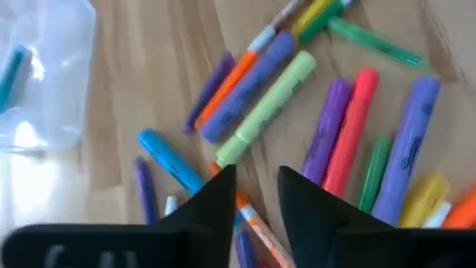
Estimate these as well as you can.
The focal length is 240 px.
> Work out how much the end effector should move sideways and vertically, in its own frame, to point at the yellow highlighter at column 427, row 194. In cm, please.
12.8 cm to the right, 4.5 cm down.
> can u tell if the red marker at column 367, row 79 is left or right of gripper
Right.
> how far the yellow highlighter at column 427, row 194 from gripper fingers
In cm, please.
14.7 cm.
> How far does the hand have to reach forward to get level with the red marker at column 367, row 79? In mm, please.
102 mm.
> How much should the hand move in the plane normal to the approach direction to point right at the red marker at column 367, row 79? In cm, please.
9.3 cm to the right, 3.2 cm up.
